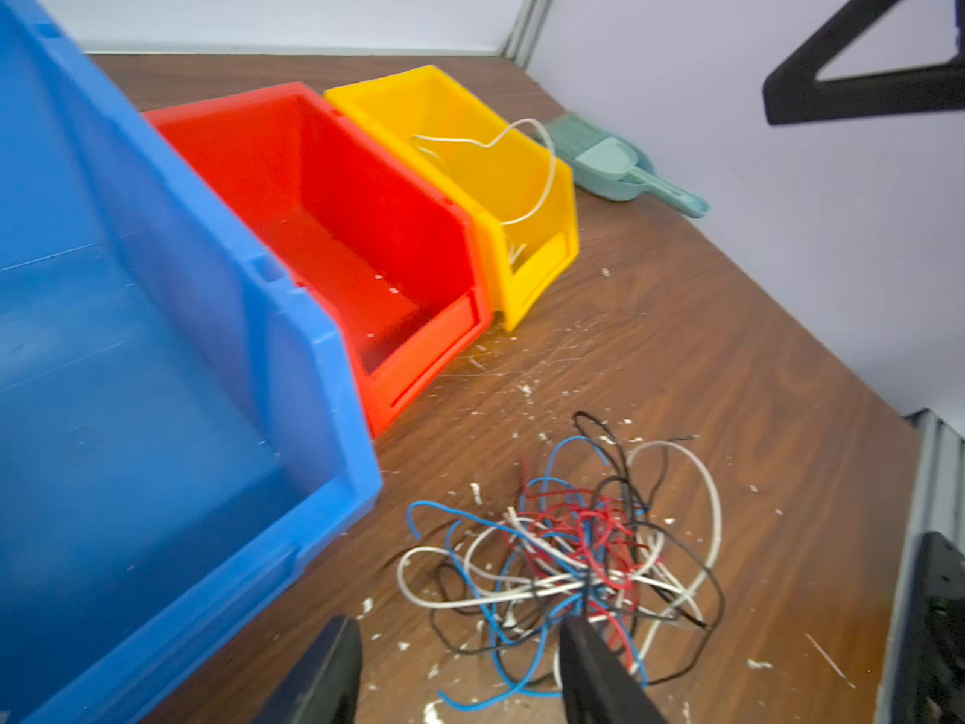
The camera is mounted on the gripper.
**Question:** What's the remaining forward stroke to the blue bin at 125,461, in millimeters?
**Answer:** 96mm.

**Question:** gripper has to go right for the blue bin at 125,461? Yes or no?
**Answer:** No.

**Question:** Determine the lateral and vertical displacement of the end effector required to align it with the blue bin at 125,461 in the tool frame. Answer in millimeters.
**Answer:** 156mm left, 25mm down.

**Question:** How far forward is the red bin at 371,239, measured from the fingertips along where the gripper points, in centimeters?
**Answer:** 24.7cm.

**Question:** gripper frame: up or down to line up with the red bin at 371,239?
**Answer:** Up.

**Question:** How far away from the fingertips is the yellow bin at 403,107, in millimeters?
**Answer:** 349mm.

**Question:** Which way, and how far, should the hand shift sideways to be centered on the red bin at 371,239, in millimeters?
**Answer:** 60mm left.

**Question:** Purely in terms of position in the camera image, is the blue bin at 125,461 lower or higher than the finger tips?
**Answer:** Higher.

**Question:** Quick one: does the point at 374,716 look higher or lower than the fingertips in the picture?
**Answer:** Lower.

